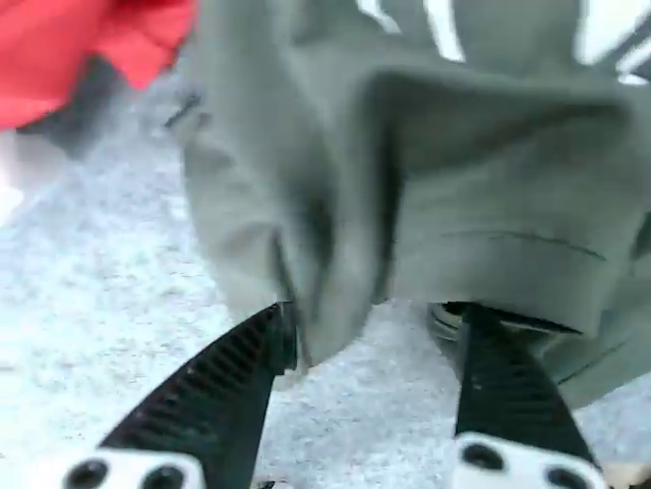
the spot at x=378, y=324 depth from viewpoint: 22.0 cm
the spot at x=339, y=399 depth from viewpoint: 24.8 cm
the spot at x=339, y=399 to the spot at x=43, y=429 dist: 16.6 cm
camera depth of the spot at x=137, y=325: 21.9 cm
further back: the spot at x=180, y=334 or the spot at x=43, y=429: The spot at x=43, y=429
